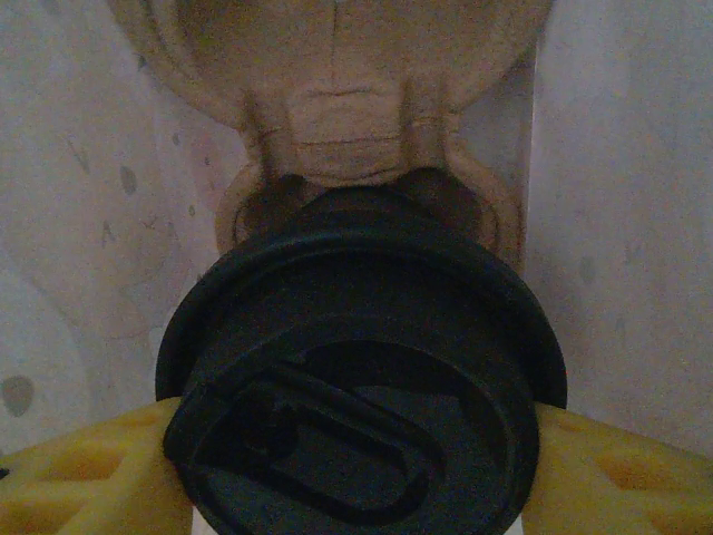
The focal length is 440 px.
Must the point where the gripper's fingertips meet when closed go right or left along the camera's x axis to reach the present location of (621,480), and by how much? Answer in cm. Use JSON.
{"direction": "right", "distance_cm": 4.2}

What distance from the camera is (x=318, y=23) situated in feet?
0.409

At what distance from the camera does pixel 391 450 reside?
77 mm

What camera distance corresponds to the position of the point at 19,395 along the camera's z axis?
0.268 feet

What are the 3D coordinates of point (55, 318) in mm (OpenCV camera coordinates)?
(-61, 10, 89)

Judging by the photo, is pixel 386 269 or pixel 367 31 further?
pixel 367 31

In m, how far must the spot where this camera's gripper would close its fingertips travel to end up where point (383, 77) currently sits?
0.094

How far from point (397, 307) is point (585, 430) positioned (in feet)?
0.137

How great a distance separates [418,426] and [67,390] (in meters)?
0.074

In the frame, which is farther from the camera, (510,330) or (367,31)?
(367,31)

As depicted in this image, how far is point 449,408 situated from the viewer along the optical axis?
0.074 meters

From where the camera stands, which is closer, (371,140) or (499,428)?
(499,428)

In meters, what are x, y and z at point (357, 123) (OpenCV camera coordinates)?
(0.001, -0.042, 0.127)

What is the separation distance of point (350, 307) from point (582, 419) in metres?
0.050

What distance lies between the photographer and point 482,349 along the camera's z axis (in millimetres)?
71

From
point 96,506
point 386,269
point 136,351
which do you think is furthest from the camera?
point 136,351

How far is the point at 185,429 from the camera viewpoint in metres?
0.073

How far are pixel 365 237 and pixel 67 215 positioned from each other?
0.064 metres

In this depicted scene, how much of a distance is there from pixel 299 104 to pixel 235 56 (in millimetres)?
22

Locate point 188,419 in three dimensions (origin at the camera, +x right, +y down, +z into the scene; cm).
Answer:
(-2.7, 2.5, 7.2)

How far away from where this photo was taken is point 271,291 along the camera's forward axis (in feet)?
0.257

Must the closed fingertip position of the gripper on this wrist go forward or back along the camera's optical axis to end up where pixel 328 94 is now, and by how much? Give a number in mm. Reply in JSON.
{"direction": "forward", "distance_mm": 32}

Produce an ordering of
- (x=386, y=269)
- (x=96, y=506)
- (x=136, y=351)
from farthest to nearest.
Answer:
(x=136, y=351) → (x=386, y=269) → (x=96, y=506)

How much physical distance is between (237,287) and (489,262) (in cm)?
4.8

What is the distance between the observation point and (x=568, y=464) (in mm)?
68

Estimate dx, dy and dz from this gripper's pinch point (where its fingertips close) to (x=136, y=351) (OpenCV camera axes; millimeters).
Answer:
(-58, -12, 20)

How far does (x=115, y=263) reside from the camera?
105mm
